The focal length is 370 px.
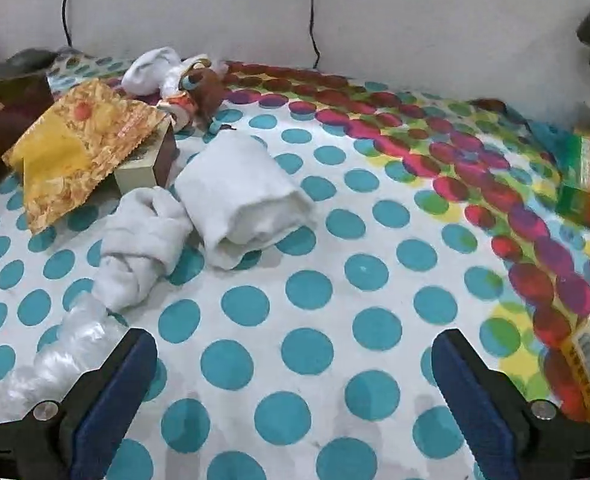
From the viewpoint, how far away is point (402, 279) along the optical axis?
0.195 metres

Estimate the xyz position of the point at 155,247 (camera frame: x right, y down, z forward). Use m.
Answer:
(-0.068, 0.004, 0.171)

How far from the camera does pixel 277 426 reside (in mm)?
143

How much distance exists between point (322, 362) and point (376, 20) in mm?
321

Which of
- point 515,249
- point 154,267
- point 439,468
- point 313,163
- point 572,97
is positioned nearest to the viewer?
point 439,468

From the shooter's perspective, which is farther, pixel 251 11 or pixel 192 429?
pixel 251 11

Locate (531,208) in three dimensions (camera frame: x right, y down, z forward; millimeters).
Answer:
(175, -23, 234)

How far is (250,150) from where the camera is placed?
7.63 inches

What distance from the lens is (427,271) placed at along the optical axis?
19.8 centimetres

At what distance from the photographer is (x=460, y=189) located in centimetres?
24.6

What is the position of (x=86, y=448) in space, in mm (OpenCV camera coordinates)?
(-45, 46, 62)

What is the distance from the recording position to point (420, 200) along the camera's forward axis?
0.777 ft

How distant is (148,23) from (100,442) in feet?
1.579

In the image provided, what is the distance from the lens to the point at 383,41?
1.086 ft

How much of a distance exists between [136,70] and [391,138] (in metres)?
0.246

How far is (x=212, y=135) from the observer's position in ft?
0.949

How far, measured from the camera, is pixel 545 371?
0.151 meters

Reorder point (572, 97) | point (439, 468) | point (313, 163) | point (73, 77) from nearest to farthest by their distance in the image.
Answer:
point (439, 468) < point (313, 163) < point (572, 97) < point (73, 77)

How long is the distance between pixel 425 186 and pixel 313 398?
0.165m

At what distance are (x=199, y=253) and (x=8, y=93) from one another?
0.341 metres

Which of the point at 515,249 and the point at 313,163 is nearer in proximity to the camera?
the point at 515,249

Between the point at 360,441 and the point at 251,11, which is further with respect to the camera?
the point at 251,11

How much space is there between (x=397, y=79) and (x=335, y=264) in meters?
0.254
